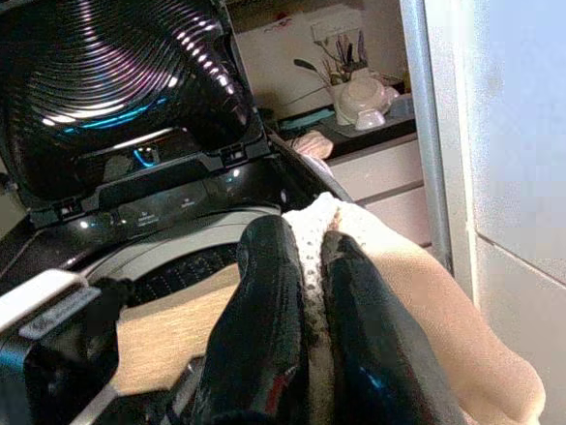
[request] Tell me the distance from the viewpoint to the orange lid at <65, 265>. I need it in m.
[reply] Orange lid not found
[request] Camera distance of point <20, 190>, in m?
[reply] 0.764
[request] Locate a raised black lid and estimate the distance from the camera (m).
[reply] <109, 67>, 0.677m
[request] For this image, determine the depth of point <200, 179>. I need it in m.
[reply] 0.791
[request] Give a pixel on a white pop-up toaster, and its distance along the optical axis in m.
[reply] No white pop-up toaster visible
